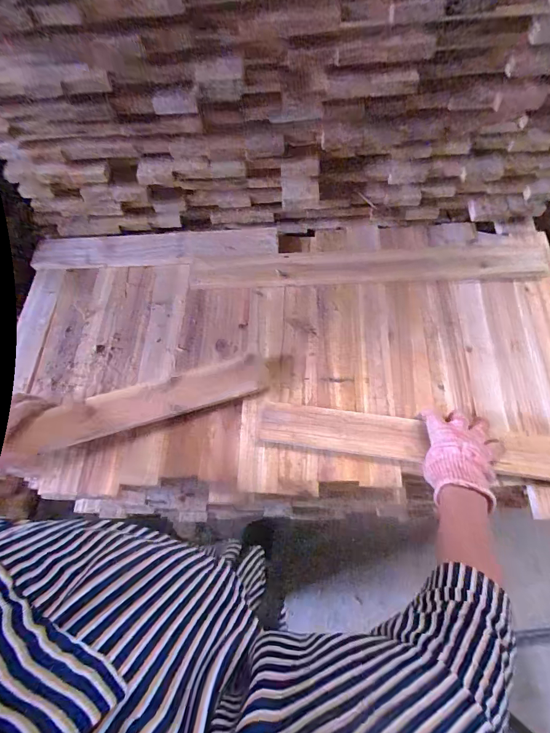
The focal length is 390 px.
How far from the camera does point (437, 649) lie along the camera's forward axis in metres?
0.28

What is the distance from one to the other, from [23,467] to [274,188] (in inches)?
23.84

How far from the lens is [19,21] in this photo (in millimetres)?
520

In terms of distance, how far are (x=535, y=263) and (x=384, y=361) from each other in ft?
1.06

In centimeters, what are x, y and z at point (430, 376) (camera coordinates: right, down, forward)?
(25.3, 1.5, 63.1)

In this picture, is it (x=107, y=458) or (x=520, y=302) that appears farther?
(x=520, y=302)

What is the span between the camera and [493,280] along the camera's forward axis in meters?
0.68

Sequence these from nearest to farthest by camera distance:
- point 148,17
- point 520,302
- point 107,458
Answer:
point 148,17 < point 107,458 < point 520,302

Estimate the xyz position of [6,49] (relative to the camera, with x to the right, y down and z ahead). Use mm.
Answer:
(-378, -447, 547)

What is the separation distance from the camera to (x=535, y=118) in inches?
23.20

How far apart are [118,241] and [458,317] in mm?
661

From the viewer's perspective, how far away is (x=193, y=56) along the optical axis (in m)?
0.51

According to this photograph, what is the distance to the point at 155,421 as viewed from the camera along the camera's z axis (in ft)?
2.04

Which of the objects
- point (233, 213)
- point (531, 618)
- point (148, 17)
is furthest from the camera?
point (531, 618)

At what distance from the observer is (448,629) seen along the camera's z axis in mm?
288

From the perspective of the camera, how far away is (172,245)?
75.4cm

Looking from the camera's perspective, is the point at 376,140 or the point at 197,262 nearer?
the point at 376,140

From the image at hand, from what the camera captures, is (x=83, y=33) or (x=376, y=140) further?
(x=376, y=140)

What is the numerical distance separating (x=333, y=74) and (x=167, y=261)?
41.1cm

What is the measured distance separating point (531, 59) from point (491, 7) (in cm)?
9.4

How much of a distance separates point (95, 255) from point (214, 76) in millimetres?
413

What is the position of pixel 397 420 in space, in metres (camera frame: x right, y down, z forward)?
(0.185, 0.082, 0.588)

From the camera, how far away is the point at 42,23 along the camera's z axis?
52.0cm
